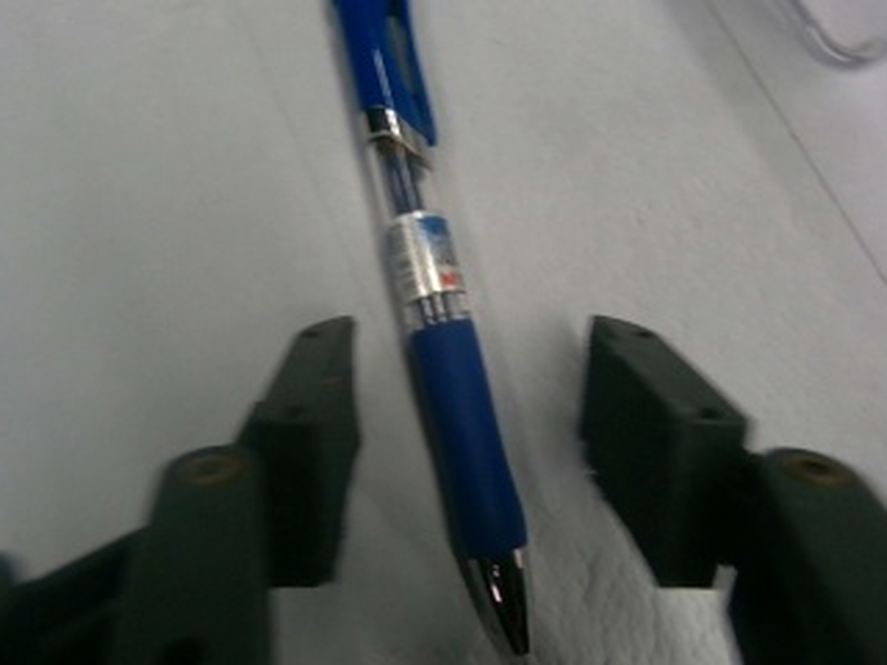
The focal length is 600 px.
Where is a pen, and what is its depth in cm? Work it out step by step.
Position in the image: (480, 502)
Endpoints: (407, 332), (469, 318)
Apparent span = sqrt((469 - 407)**2 + (332 - 318)**2) = 64 px
Actual span ~ 1.1 cm
Depth = focal length * actual span / apparent span = 600 * 1.1 / 64 = 10.3 cm
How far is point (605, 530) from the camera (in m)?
0.107
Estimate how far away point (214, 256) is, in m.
0.117
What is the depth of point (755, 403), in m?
0.110
